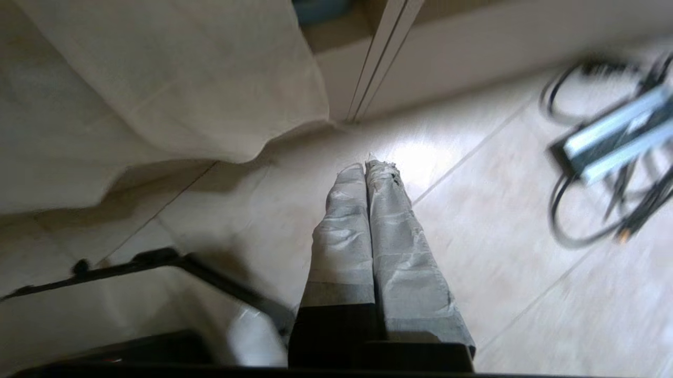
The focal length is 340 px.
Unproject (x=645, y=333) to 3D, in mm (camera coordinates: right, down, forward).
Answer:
(673, 312, 739)

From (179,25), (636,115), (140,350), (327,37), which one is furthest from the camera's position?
(636,115)

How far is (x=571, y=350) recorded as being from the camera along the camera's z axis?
2.411ft

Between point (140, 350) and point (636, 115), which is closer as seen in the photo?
point (140, 350)

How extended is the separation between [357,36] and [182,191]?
1.822 ft

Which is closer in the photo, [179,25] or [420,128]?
[179,25]

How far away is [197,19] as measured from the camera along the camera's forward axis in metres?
0.20

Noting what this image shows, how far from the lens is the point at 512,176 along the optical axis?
2.346 feet

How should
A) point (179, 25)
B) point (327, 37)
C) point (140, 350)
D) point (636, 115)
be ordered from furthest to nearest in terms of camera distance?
point (636, 115)
point (140, 350)
point (327, 37)
point (179, 25)

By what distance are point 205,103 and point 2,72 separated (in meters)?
0.12

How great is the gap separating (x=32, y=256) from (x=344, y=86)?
29.59 inches

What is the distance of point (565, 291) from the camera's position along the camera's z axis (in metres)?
0.73

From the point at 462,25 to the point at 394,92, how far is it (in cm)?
14.3

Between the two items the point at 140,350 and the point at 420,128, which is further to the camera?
the point at 420,128

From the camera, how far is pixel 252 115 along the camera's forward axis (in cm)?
29.1

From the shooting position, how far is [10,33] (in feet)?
0.66

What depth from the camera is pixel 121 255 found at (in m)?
0.68

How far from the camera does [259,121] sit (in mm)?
302

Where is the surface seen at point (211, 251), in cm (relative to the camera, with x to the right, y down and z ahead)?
(-26.2, 12.4, 69.3)

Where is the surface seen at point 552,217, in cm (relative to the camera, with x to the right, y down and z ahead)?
(45.7, 5.6, 72.2)

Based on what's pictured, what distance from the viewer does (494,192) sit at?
0.72 meters

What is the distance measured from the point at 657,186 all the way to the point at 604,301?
27.3 centimetres

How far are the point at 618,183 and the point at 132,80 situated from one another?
0.89 m
